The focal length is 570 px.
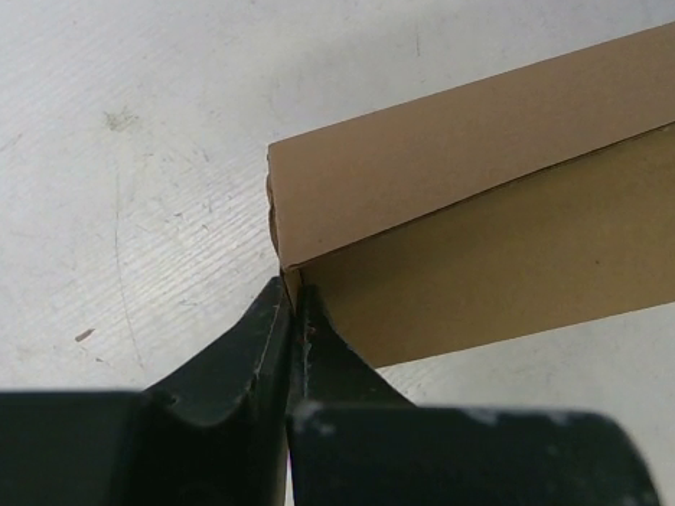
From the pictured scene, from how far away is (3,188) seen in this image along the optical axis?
12.86 inches

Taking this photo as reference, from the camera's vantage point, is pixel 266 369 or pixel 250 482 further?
pixel 266 369

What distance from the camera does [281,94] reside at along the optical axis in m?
0.337

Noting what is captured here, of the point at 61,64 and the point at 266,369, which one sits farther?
the point at 61,64

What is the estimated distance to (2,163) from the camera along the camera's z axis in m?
0.326

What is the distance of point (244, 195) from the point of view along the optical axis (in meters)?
0.337

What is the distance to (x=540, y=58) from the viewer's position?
13.68 inches

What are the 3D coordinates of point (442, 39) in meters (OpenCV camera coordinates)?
(0.064, -0.130, 0.342)

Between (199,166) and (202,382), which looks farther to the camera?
(199,166)

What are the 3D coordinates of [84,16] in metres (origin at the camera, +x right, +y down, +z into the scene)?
(-0.152, -0.142, 0.327)

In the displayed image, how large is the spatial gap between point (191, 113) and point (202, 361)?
0.270 metres

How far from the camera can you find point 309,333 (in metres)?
0.106

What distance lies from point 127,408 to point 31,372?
0.348m

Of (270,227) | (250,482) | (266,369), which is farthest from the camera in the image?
(270,227)

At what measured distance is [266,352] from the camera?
0.096m

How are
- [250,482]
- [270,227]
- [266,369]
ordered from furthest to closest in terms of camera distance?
[270,227] > [266,369] > [250,482]

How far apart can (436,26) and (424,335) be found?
0.741ft

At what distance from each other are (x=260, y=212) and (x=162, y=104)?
8.7 cm

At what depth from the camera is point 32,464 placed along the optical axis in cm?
3.1

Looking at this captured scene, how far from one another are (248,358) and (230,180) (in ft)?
0.839

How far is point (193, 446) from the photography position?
0.044m

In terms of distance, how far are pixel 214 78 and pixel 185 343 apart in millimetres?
160

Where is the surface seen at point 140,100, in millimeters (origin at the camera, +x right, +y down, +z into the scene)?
(-118, -91, 331)
